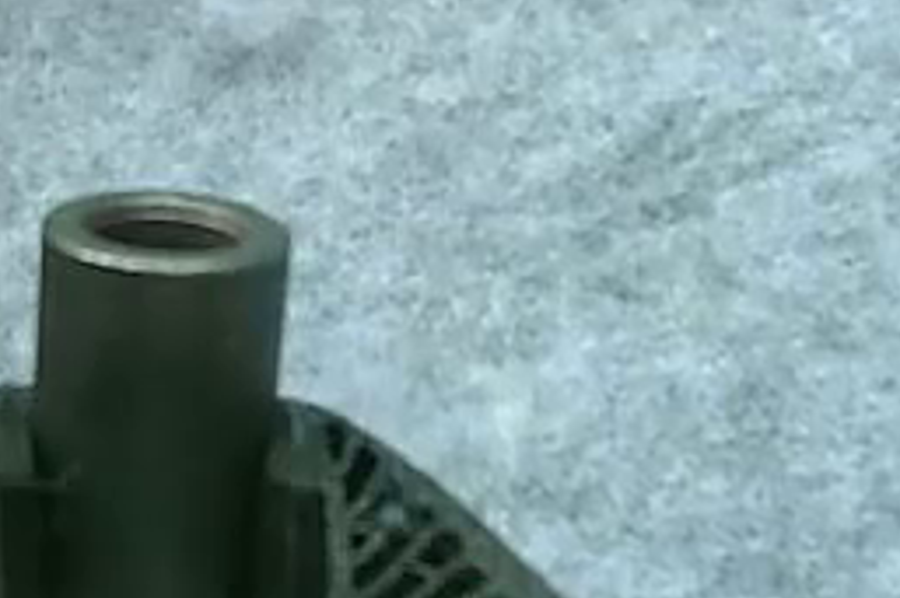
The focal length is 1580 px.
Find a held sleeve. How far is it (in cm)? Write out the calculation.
Pixel: (162, 344)
Endpoints: (38, 444), (272, 456)
Size in pixels = √((272 − 38)² + (456 − 444)²) = 234 px
True size ≈ 1.7 cm
Depth = focal length × true size ÷ size in pixels = 1580 × 1.7 ÷ 234 = 11.5 cm
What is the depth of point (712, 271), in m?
0.179
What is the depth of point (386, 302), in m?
0.188
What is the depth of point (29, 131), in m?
0.211
